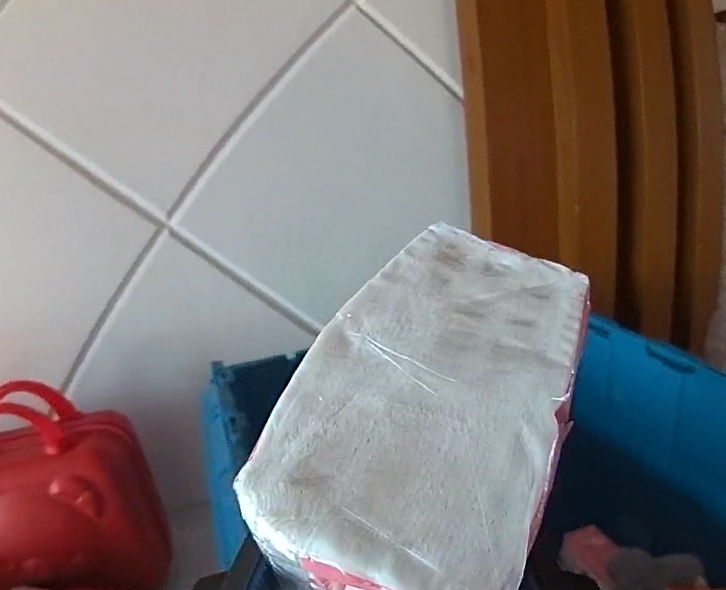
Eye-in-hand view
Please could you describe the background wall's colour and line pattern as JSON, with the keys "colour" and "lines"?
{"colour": "white", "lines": "diagonal"}
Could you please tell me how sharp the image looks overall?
Slightly soft and grainy
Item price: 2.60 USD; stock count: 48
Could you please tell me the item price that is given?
2.60 USD
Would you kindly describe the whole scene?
A block-shaped object with a worn whitish face and reddish edges is held up in front of a blue plastic crate. A red case with handles sits to the left, and some pinkish and grey items lie inside the crate. Behind them are a pale wall with diagonal lines and some brown wooden slats.
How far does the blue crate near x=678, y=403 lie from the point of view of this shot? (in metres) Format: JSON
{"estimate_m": 0.419}
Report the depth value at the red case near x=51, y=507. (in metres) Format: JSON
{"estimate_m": 0.498}
